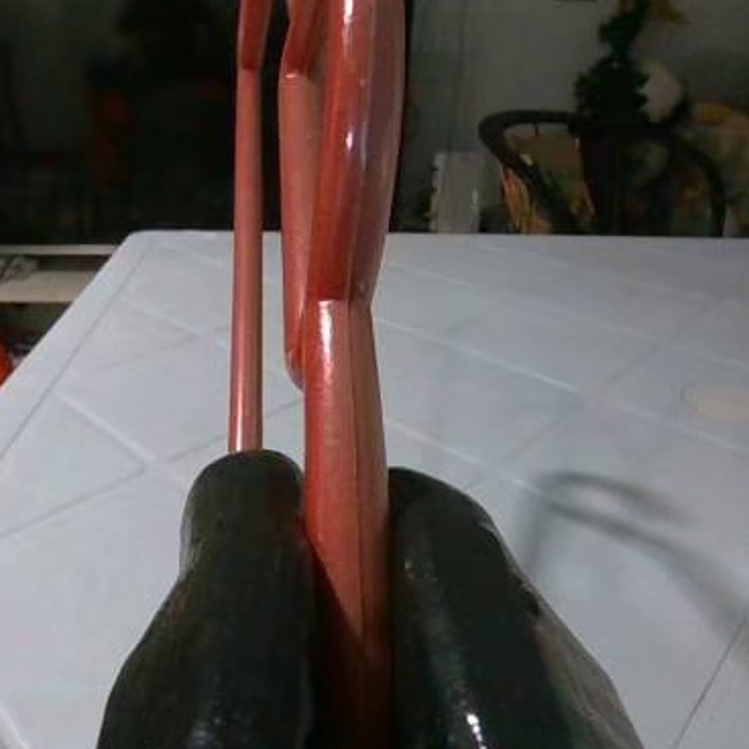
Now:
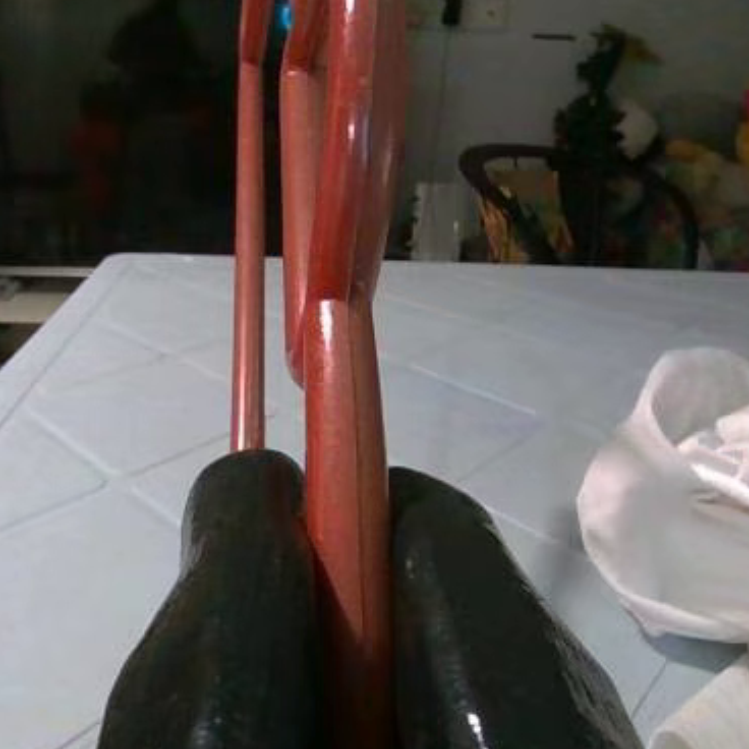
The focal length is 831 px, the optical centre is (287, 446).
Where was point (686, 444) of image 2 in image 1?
moved
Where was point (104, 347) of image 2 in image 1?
[133, 328]
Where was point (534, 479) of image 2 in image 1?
[578, 458]
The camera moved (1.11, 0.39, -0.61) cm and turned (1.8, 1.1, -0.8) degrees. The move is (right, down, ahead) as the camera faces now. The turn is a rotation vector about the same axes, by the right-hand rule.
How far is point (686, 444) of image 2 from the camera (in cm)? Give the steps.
Match in image 1: it moved, so can't triangulate
Depth ≈ 25.2 cm
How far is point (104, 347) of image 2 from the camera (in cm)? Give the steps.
Match in image 1: (133, 328)
Lens distortion: small
Without the rotation = (133, 328) rotated by (-1.8, -1.1, 0.8) degrees = (119, 352)
Parallax in x = 119 - 104 = 15 px
Pixels from centre = 119 - 287 = -168 px
Depth = (focal length × move right - pixels from centre × move ahead) / parallax = (831 × 1.11 - (-168) × (-0.61)) / 15 = (922.41 - 102.48) / 15 = 819.93 / 15 = 54.7 cm
